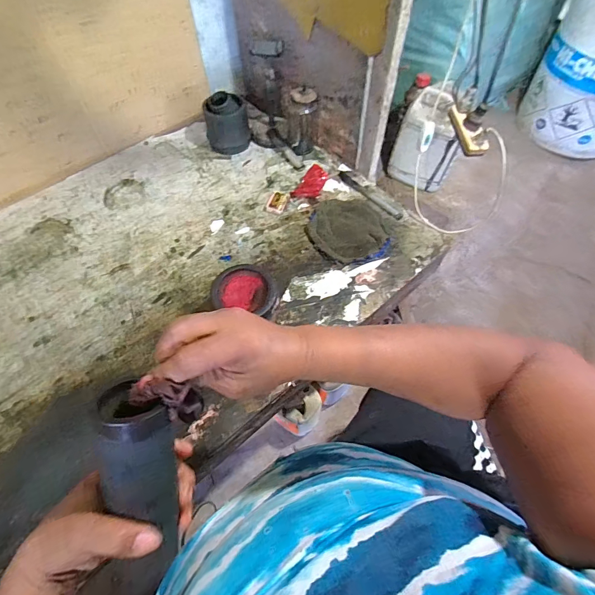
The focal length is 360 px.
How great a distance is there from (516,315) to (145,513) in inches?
48.63

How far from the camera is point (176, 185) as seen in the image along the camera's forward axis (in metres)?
0.855

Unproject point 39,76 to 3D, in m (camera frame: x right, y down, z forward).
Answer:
(-0.520, -0.445, 0.731)

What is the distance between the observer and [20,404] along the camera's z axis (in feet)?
1.910

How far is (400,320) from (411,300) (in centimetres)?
7.8

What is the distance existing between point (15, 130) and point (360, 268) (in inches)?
30.52

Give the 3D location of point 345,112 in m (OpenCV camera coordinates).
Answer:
(0.106, -0.407, 0.795)

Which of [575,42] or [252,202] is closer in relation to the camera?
[252,202]

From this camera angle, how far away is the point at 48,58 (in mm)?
720

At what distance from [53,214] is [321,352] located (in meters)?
0.775

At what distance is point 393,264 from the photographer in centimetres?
73.6

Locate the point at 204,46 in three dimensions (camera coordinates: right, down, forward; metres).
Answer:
(-0.234, -0.637, 0.918)

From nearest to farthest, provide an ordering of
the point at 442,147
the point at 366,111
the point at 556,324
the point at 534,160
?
the point at 366,111 → the point at 442,147 → the point at 556,324 → the point at 534,160

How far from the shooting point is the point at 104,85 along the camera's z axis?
32.10 inches

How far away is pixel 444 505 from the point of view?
0.317 meters

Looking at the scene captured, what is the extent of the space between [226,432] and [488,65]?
4.639 ft

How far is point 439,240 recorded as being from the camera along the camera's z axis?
2.496 feet

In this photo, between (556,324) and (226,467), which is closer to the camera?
(226,467)

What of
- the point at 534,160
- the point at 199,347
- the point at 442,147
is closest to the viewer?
the point at 199,347

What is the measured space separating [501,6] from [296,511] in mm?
1480

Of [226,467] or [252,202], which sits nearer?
[252,202]

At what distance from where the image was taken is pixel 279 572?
1.040 feet

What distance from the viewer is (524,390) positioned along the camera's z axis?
12.05 inches
